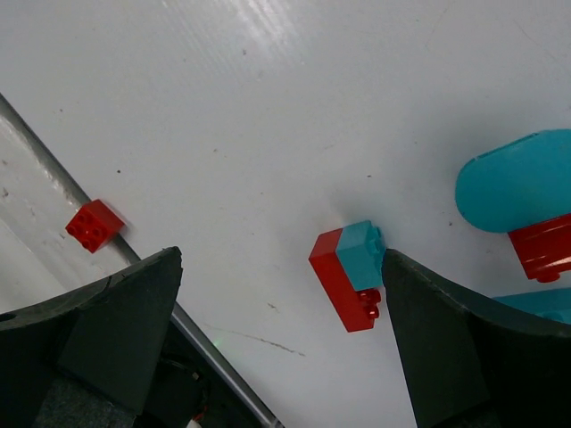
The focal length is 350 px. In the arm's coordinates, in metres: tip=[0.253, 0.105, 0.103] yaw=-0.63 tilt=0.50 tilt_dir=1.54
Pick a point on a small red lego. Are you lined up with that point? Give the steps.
Small red lego: pixel (542, 245)
Spot straight below the gripper: (327, 178)
Error right in the picture: about 0.111 m
Error up in the picture: about -0.001 m
Picture right, in the arm's axes = (cos(yaw), sin(yaw)) = (cos(-0.63), sin(-0.63)) = (0.808, -0.589)
Picture up, in the arm's axes = (-sin(yaw), cos(yaw)) = (0.589, 0.808)
Move = error right * picture right + error up * picture up = 0.111 * (0.808, -0.589) + (-0.001) * (0.589, 0.808) = (0.089, -0.066) m
Goal = tip + move = (0.253, 0.105) + (0.089, -0.066) = (0.342, 0.039) m
Length of the move = sqrt(0.089^2 + (-0.066)^2) = 0.111 m
Lined up (within 0.02 m)? 0.111 >= 0.02, so no
